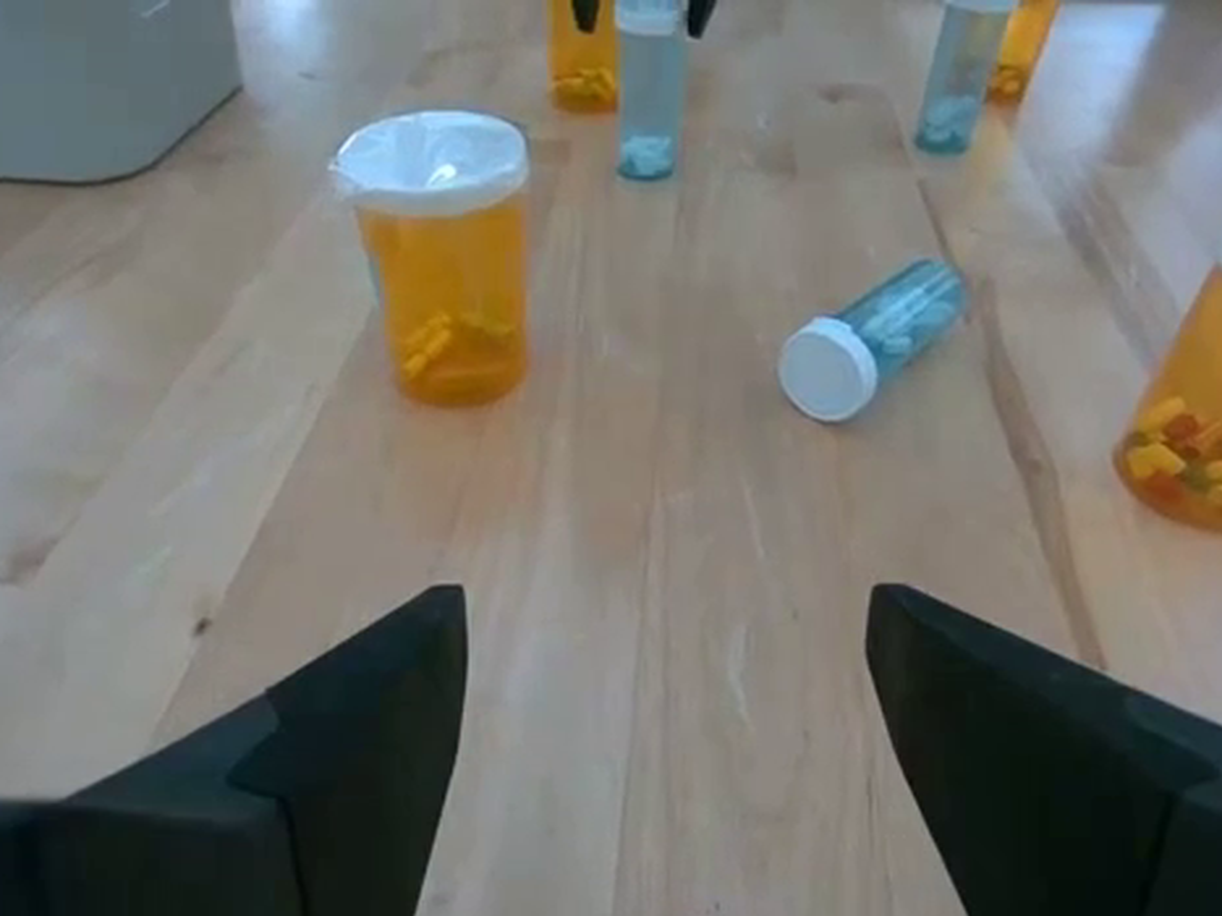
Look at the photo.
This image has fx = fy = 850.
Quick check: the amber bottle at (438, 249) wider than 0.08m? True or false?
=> false
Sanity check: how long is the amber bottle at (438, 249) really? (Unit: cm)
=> Roughly 7.4cm.
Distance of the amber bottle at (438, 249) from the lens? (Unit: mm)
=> Estimated at 199mm.
